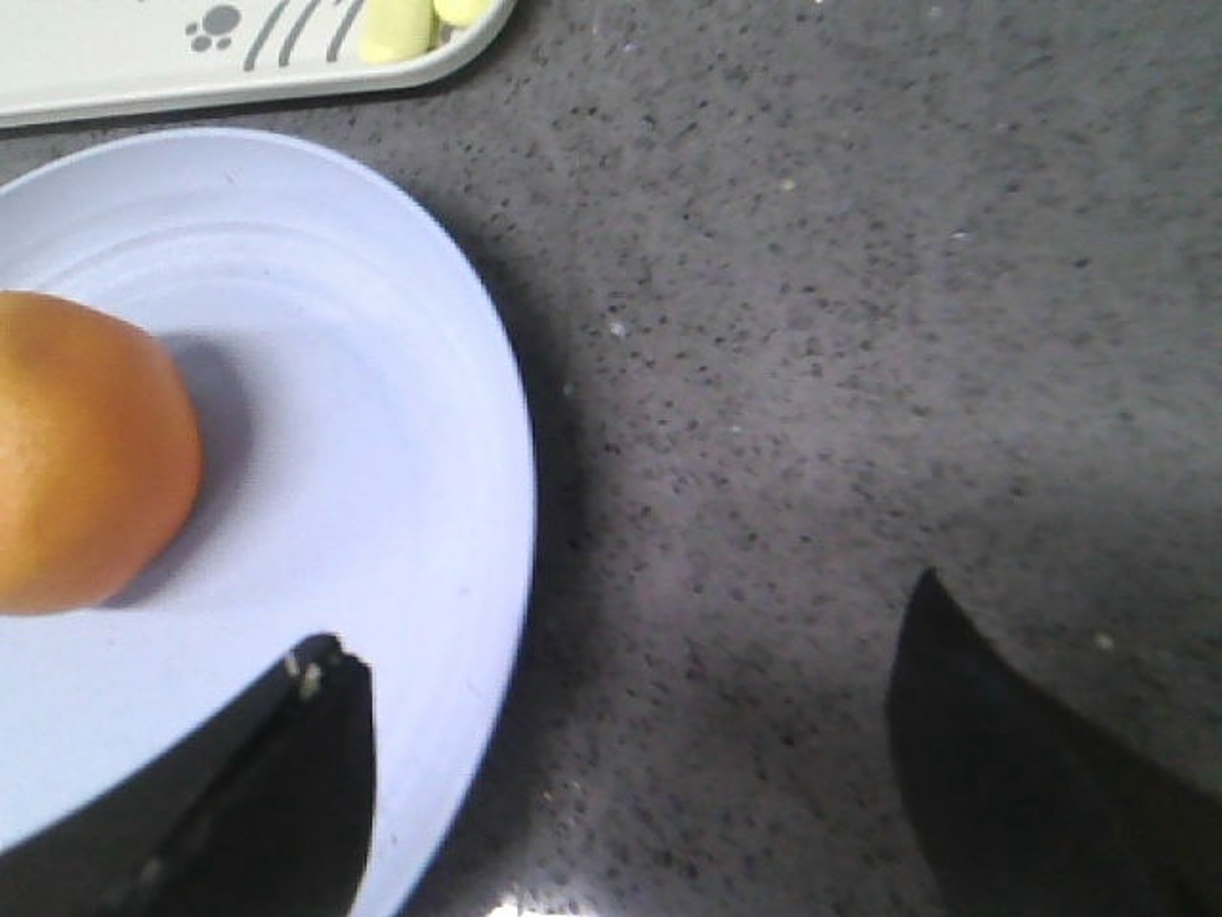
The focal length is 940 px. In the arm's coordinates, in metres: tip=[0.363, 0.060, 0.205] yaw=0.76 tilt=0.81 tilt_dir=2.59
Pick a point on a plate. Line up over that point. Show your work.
Plate: pixel (333, 333)
Where the gripper would land: (739, 756)
Offset right in the picture ≈ -0.096 m
Offset up in the picture ≈ 0.108 m
Picture right, in the arm's axes = (cos(yaw), sin(yaw)) = (cos(0.76), sin(0.76)) = (0.725, 0.689)
Picture up, in the arm's axes = (-sin(yaw), cos(yaw)) = (-0.689, 0.725)
Move = offset right × picture right + offset up × picture up = -0.096 × (0.725, 0.689) + 0.108 × (-0.689, 0.725) = (-0.144, 0.012) m
New position = tip + move = (0.363, 0.060) + (-0.144, 0.012) = (0.219, 0.072) m
Length of the move = √((-0.144)² + 0.012²) = 0.144 m
Lined up before the move (within 0.02 m)? 0.144 ≥ 0.02, so no
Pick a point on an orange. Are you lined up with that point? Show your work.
Orange: pixel (100, 430)
Where the gripper would land: (739, 756)
Offset right in the picture ≈ -0.122 m
Offset up in the picture ≈ 0.066 m
Picture right, in the arm's axes = (cos(yaw), sin(yaw)) = (cos(0.76), sin(0.76)) = (0.725, 0.689)
Picture up, in the arm's axes = (-sin(yaw), cos(yaw)) = (-0.689, 0.725)
Move = offset right × picture right + offset up × picture up = -0.122 × (0.725, 0.689) + 0.066 × (-0.689, 0.725) = (-0.134, -0.036) m
New position = tip + move = (0.363, 0.060) + (-0.134, -0.036) = (0.229, 0.024) m
Length of the move = √((-0.134)² + (-0.036)²) = 0.139 m
Lined up (within 0.02 m)? 0.139 ≥ 0.02, so no
